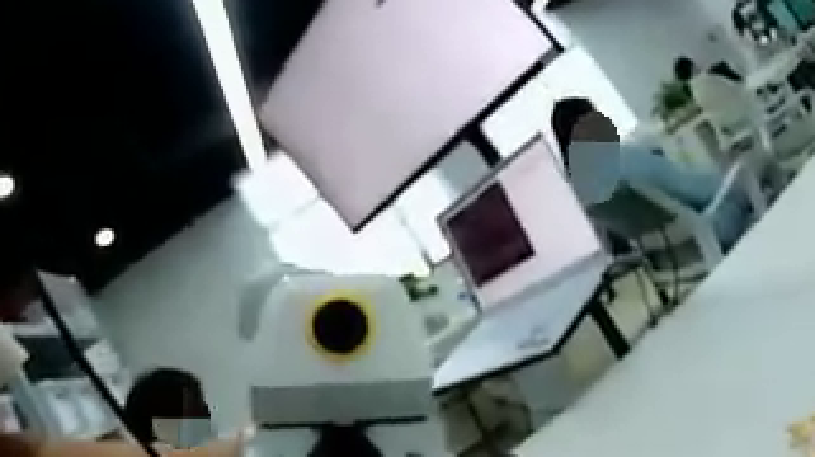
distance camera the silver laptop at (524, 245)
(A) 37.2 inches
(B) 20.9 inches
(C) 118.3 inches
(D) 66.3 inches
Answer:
(A)
